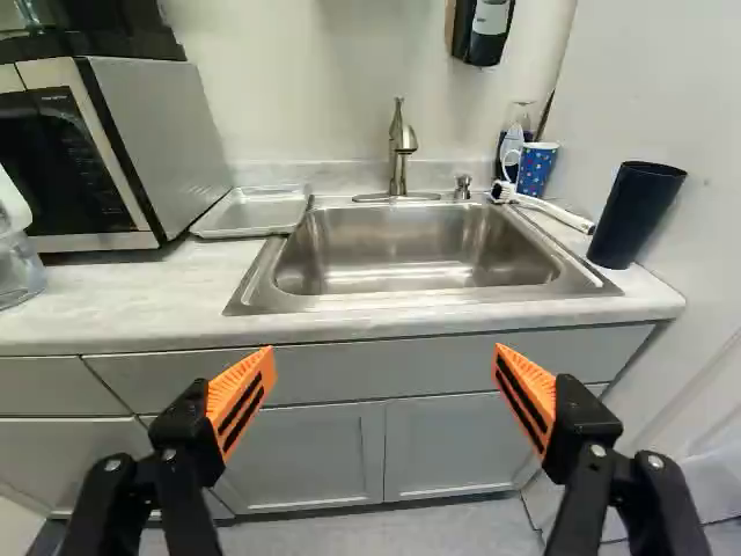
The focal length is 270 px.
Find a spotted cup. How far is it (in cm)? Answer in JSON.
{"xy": [536, 169], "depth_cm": 70.4}
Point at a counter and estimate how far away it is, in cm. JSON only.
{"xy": [127, 304], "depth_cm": 42.5}
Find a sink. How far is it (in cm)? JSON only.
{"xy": [405, 243], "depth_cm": 81.6}
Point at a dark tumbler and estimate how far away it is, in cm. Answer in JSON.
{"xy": [633, 214], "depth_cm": 43.3}
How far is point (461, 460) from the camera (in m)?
0.71
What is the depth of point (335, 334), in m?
0.40
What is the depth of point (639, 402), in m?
0.53
